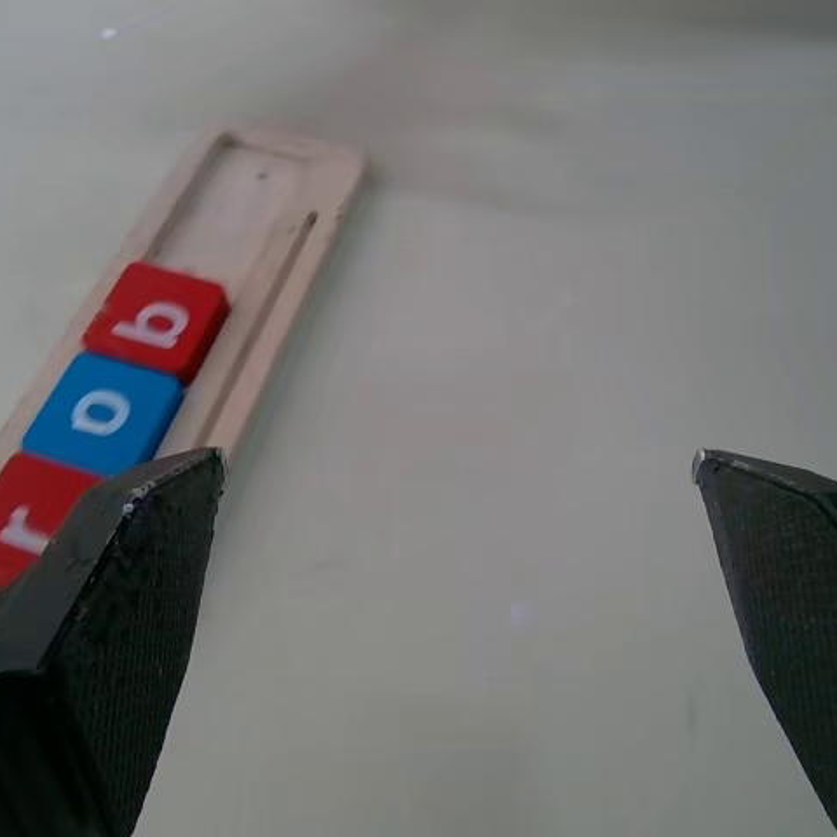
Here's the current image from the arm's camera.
The real-world width of the block near (x=103, y=422) is close to 31 millimeters.
Of the block near (x=103, y=422) and the wooden tray, the one with the larger depth is the wooden tray.
